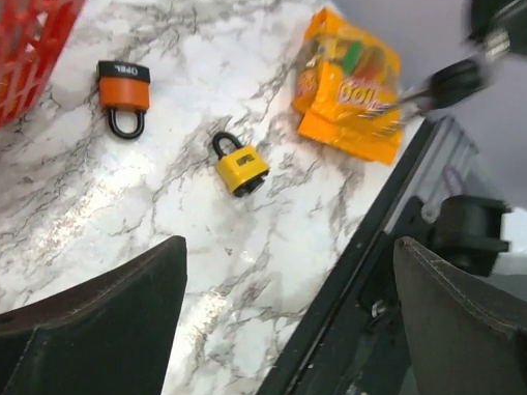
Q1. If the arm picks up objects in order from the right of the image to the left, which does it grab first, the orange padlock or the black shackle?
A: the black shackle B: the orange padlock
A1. A

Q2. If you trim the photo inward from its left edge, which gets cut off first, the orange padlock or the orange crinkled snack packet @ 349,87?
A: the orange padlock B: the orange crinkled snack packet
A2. A

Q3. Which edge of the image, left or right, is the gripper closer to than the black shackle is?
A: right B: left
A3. A

